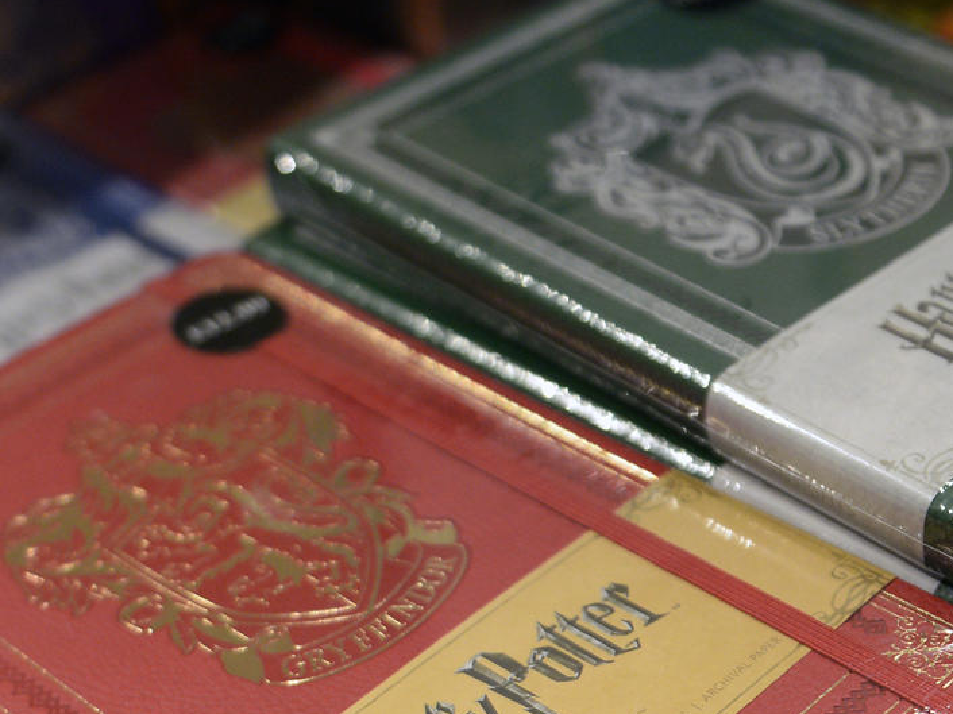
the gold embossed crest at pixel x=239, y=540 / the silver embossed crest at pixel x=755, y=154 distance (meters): 0.13
